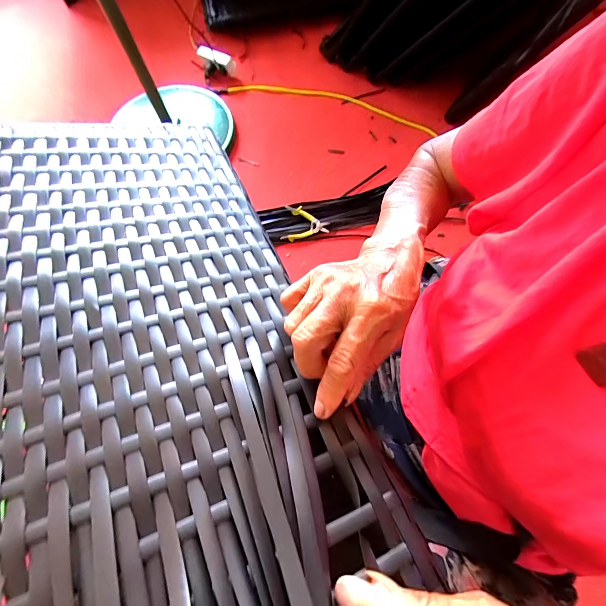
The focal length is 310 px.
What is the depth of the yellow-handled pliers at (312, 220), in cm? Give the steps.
Edges: (284, 207), (328, 232)
True size across the line of sight ≈ 14.5 cm
Apparent size = √((328 - 284)² + (232 - 207)²) = 51 px
Depth = focal length · true size / apparent size = 310 · 14.5 / 51 = 88.1 cm
